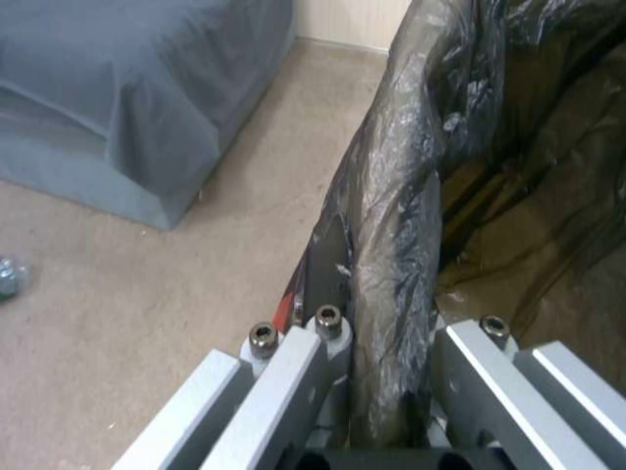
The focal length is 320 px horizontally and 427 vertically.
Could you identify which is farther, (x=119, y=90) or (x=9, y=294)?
(x=9, y=294)

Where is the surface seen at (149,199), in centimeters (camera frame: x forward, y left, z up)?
(61.8, 32.2, 5.7)

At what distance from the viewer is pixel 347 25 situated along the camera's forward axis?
1.081m

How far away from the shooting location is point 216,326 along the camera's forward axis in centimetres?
55.1

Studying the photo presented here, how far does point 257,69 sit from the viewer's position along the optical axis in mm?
769

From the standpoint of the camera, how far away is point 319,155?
79.6cm

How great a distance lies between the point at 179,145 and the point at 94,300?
0.913 feet

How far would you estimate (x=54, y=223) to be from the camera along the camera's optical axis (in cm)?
68.4

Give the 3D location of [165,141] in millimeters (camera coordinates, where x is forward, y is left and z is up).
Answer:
(511, 239, 118)

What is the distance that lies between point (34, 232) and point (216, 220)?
0.389 m

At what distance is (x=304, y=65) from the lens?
105.0cm

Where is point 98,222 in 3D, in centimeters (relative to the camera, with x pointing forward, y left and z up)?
(68.5, 46.9, 2.6)

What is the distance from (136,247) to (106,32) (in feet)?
1.000

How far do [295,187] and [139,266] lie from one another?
347 millimetres

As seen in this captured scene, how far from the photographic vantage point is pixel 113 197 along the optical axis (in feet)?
2.131

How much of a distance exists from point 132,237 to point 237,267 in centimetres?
24.0

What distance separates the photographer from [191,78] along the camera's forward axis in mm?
543

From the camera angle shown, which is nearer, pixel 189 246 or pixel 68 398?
pixel 68 398

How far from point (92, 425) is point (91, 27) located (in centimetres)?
45.6

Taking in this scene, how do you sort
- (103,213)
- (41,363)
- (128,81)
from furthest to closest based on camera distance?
(103,213) → (41,363) → (128,81)

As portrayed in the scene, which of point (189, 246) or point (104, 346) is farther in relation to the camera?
point (189, 246)

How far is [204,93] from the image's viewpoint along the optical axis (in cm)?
58.1

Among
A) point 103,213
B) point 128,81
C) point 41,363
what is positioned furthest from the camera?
point 103,213
